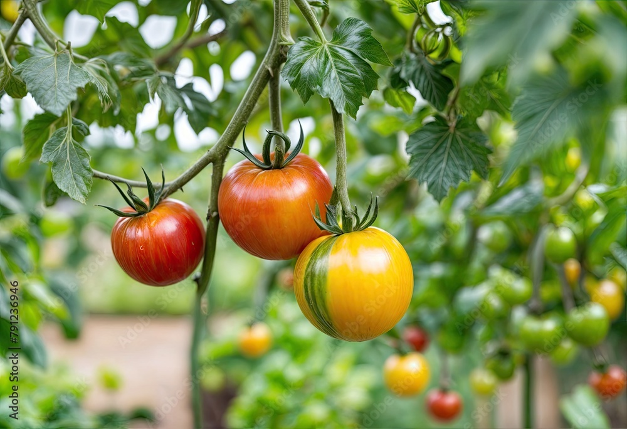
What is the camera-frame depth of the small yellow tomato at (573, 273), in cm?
81.6
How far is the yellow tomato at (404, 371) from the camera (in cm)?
81.6
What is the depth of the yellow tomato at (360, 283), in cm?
34.0
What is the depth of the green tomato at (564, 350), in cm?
78.3
